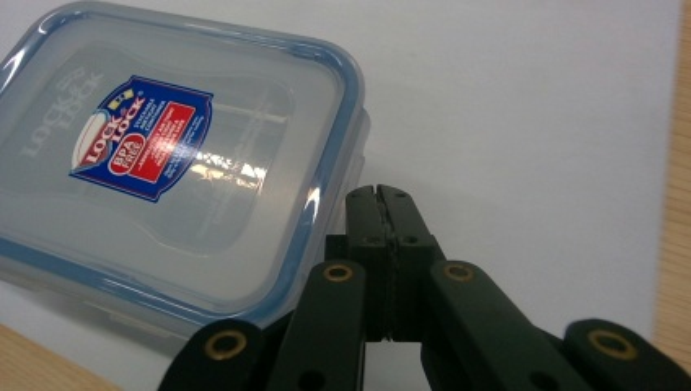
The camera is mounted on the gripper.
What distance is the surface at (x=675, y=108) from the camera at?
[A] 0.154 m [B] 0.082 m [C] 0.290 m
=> A
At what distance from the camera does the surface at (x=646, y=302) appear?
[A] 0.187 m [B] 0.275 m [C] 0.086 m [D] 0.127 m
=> D
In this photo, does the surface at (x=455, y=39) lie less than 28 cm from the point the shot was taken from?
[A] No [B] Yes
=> B
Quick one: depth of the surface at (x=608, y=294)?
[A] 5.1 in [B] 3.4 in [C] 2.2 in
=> A
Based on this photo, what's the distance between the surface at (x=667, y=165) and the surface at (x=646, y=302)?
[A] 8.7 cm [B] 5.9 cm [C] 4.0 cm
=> B
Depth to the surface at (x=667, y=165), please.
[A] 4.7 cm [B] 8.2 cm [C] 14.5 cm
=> C
